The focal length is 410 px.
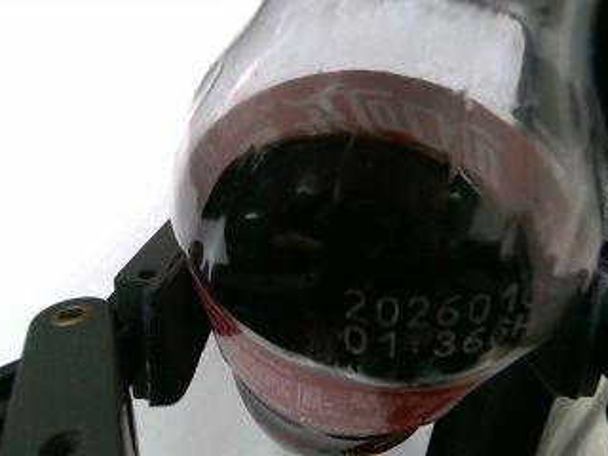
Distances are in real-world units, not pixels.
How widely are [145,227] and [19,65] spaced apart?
0.612 feet

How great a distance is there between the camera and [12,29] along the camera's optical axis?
0.33 meters

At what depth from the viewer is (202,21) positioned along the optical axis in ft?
1.14

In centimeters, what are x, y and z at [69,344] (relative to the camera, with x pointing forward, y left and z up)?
(6.6, 3.7, -1.8)

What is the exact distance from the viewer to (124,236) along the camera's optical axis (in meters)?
0.21

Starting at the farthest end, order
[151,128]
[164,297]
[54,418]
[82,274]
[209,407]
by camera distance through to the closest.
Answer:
[151,128]
[82,274]
[209,407]
[164,297]
[54,418]

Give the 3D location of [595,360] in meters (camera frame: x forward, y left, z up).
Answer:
(0.076, -0.056, -0.025)

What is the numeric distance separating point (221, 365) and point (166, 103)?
0.18m

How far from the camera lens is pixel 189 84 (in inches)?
11.45

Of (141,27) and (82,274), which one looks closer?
(82,274)

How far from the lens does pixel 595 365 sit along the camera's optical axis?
77mm

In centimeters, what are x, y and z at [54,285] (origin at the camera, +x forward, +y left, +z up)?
(19.3, 11.5, -2.7)

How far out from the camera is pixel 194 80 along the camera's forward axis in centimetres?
29.4

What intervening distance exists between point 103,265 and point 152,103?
0.13 m

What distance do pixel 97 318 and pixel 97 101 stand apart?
0.818 feet

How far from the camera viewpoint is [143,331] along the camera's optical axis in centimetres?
7.8

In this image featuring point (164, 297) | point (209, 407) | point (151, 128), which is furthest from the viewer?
point (151, 128)

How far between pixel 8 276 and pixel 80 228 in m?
0.04

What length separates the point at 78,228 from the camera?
0.21 meters

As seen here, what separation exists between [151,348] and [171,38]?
31.3 centimetres

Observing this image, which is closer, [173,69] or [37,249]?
[37,249]

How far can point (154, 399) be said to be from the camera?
0.263 ft
